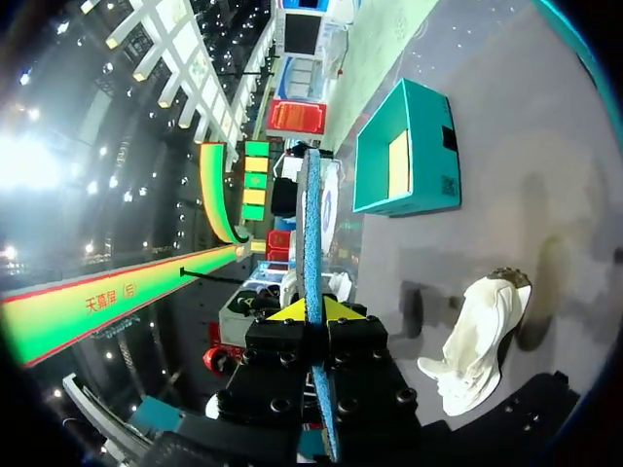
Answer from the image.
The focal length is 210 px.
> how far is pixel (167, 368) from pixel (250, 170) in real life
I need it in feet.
27.9
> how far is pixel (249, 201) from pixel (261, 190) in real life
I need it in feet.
2.0
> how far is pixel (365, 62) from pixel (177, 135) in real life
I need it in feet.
19.0
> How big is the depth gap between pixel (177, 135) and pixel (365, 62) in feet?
6.6
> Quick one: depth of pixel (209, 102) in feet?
19.0
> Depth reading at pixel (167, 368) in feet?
15.6
